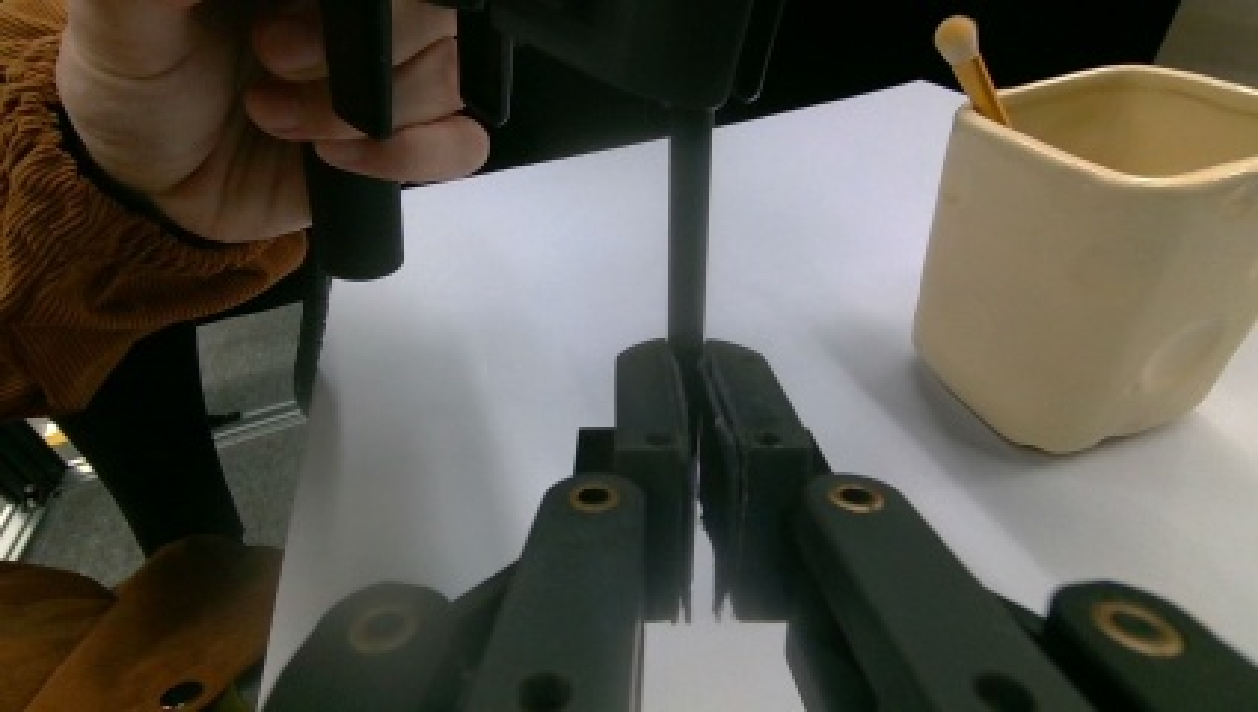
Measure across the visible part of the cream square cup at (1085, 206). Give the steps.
Actual size ≈ 13.2 cm
Edges: (1085, 72), (1085, 446)
Apparent size = 446 - 72 = 374 px
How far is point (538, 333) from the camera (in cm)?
33.1
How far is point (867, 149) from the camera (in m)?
0.46
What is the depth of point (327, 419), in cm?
29.9
